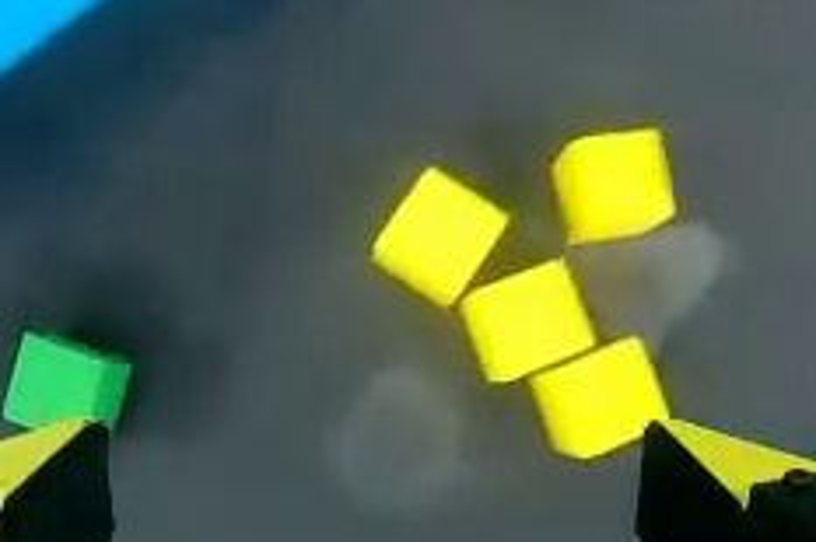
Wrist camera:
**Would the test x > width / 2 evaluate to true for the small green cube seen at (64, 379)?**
no

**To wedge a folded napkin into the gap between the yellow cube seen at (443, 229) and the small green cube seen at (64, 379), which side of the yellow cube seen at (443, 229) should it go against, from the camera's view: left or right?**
left

